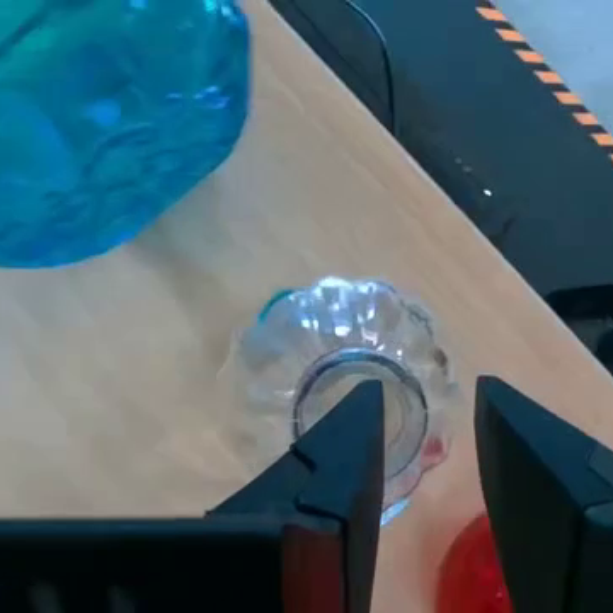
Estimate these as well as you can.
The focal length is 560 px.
- Relative to my fingertips, how far to the side is the blue vase at (31, 118)? Answer in cm. Count left as positive.
= 6.9
- Check the wrist cam and decide if the hand goes up or down to aim at the blue vase at (31, 118).
= up
